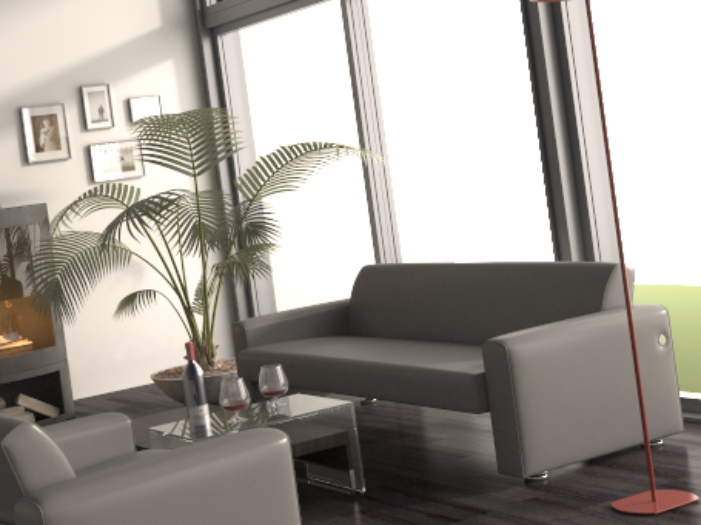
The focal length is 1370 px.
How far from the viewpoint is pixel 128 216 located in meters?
6.97

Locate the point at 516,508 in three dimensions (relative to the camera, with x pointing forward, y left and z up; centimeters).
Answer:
(481, -56, -84)

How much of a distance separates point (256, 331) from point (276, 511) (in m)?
2.90

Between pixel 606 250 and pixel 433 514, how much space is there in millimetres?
1986

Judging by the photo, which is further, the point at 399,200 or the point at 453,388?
the point at 399,200

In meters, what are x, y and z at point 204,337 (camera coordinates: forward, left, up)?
(7.74, 0.83, -0.43)

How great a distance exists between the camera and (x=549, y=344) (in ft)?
16.9

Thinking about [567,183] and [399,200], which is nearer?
[567,183]

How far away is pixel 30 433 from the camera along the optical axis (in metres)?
3.48

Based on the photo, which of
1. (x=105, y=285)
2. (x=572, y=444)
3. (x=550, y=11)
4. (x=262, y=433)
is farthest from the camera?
(x=105, y=285)

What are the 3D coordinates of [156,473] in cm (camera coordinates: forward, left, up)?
(357, 51, -55)

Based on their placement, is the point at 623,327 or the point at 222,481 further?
the point at 623,327

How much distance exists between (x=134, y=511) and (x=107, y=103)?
536cm

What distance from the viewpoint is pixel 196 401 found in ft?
17.8

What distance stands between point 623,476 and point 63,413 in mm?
3840

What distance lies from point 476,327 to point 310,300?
3.35 metres

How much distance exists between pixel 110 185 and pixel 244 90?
3.72 ft

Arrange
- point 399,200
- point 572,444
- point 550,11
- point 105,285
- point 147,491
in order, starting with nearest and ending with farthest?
point 147,491 → point 572,444 → point 550,11 → point 105,285 → point 399,200

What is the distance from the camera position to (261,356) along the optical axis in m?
6.43

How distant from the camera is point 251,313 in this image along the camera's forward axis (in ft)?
29.4

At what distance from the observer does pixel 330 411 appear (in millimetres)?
5347

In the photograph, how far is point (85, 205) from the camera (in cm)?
763

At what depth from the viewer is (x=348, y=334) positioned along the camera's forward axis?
6.96 m
